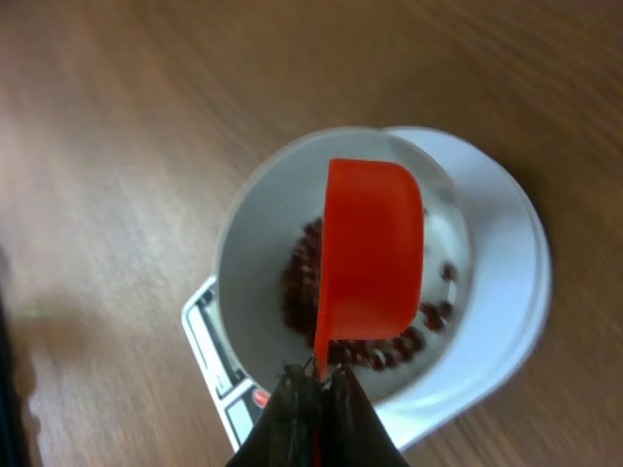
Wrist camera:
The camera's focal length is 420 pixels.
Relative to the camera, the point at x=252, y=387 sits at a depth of 25.8 cm.
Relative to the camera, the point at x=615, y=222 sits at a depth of 20.0 cm.
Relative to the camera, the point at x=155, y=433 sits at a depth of 31.3 cm.
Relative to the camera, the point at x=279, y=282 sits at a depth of 22.4 cm.
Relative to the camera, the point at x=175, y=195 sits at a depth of 36.1 cm.
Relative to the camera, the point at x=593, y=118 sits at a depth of 21.5 cm.
